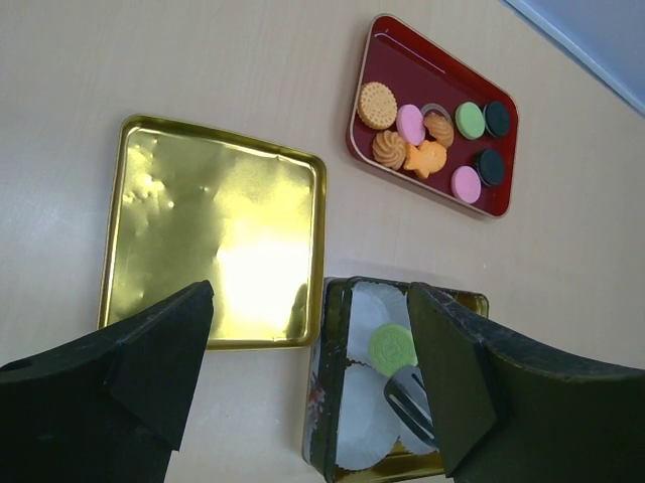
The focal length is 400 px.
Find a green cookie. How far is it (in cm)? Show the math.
Position in the image: (390, 349)
Endpoints: (386, 324), (395, 370)
Size in pixels = sqrt((395 - 386)^2 + (370 - 324)^2) = 47 px
Actual size: about 4.2 cm
Distance = focal length * actual size / size in pixels = 400 * 4.2 / 47 = 35.7 cm
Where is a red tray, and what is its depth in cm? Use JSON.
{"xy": [421, 74], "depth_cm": 44.8}
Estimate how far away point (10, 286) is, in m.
0.256
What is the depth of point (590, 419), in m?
0.051
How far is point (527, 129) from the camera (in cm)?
54.4
